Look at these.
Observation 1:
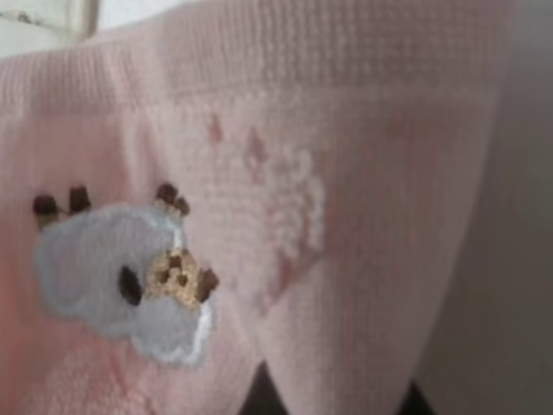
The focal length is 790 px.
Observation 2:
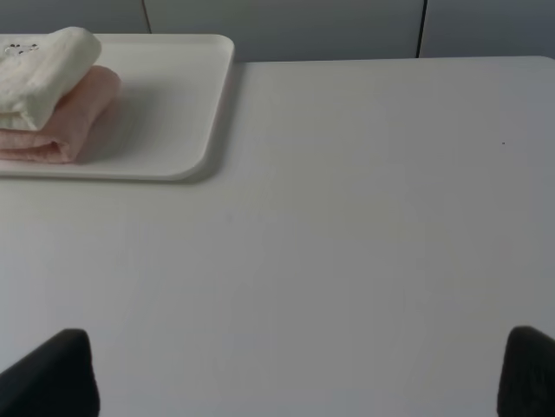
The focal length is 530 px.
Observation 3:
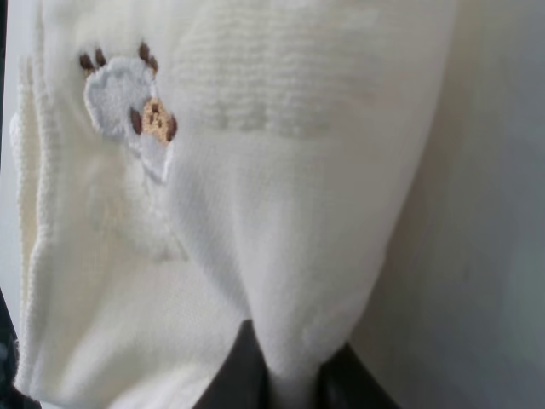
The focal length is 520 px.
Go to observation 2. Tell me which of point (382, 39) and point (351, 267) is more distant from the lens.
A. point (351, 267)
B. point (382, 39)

B. point (382, 39)

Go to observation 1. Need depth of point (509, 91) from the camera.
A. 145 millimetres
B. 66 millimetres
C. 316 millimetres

A. 145 millimetres

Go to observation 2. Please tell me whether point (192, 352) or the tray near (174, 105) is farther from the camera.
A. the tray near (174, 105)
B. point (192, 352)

A. the tray near (174, 105)

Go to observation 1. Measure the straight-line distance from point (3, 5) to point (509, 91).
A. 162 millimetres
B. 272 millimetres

A. 162 millimetres

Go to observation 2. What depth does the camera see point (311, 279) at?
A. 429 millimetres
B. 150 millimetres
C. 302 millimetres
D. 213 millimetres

A. 429 millimetres

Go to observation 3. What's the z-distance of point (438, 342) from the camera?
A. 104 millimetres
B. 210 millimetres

A. 104 millimetres

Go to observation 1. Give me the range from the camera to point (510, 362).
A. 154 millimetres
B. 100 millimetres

A. 154 millimetres

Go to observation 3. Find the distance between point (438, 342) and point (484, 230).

25 millimetres.

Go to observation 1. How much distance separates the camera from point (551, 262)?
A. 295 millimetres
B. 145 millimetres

B. 145 millimetres

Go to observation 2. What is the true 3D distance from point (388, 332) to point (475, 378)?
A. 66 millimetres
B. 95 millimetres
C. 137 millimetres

A. 66 millimetres

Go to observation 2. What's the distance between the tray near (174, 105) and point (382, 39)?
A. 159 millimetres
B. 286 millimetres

B. 286 millimetres

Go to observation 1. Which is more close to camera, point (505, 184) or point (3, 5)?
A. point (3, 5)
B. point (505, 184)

B. point (505, 184)

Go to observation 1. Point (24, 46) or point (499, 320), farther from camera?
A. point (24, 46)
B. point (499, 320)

A. point (24, 46)

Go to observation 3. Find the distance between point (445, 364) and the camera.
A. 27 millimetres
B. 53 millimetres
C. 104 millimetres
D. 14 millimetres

C. 104 millimetres

